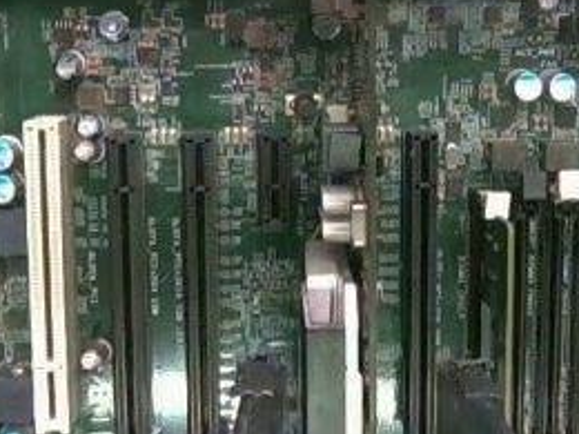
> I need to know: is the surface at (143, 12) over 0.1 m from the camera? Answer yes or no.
Yes
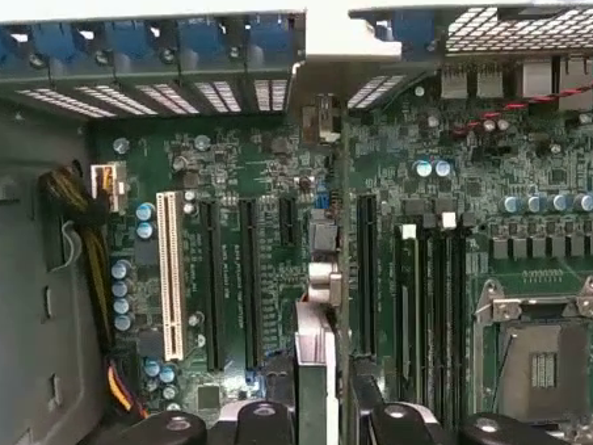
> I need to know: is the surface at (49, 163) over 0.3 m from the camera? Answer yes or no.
No
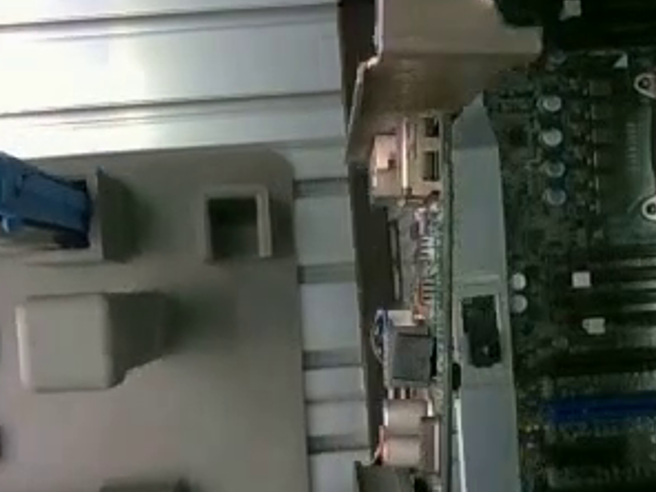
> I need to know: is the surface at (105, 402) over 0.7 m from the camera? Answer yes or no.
No
